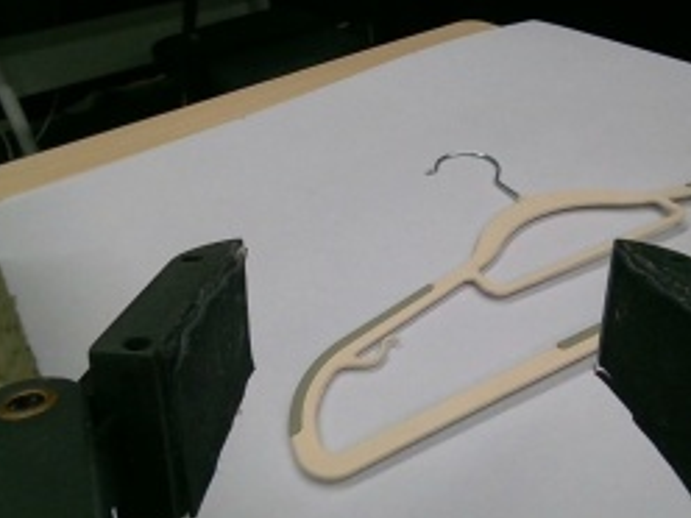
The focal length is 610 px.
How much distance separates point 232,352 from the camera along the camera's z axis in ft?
0.316

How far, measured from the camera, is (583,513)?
0.762 ft

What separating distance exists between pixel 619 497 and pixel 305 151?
338mm

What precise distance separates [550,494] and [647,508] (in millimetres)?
39

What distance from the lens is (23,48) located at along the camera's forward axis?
1562mm

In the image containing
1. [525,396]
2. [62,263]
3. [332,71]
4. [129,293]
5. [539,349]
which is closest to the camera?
[525,396]

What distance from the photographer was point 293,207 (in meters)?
0.422

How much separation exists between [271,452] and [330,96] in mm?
381

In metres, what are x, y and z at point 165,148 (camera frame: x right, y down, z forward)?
(-0.143, -0.088, 0.501)

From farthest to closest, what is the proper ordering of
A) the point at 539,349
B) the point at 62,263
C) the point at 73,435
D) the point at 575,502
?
the point at 62,263
the point at 539,349
the point at 575,502
the point at 73,435

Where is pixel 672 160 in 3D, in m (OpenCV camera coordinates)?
(0.250, -0.076, 0.445)

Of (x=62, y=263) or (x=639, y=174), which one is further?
(x=639, y=174)

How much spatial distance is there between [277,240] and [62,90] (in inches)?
70.51

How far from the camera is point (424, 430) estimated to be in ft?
0.874

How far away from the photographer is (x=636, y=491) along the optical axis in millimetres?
237

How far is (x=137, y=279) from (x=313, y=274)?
10.5 centimetres

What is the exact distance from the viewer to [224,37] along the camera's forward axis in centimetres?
135.5

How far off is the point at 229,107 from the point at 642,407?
0.557 m

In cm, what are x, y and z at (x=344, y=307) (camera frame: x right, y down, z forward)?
(0.0, 2.7, 33.8)

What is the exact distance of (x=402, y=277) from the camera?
1.166 ft

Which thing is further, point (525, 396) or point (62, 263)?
point (62, 263)

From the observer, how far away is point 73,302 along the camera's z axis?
358 millimetres

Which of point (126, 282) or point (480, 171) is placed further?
point (480, 171)
